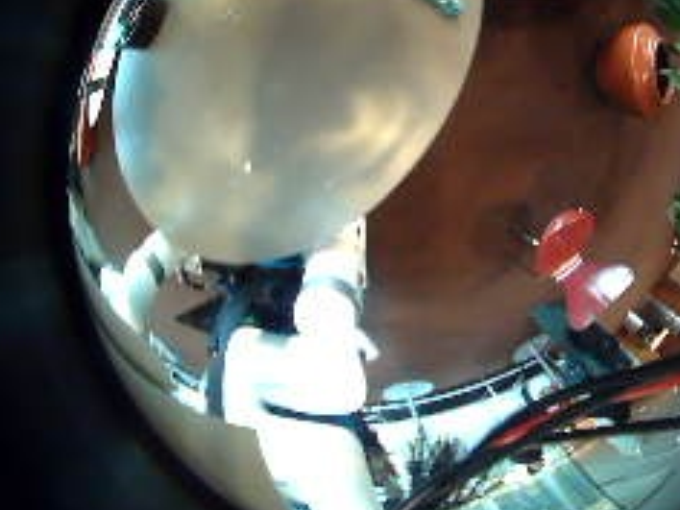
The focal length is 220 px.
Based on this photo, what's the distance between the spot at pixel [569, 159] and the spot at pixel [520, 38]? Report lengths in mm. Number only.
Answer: 928
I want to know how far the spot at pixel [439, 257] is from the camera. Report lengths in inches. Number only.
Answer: 53.4
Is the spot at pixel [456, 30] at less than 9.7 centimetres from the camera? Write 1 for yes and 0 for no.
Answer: 0
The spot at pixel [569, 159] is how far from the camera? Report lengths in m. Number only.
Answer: 0.769
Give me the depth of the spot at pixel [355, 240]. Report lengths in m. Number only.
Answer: 0.479
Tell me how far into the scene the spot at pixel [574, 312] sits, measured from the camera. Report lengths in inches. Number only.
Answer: 27.2
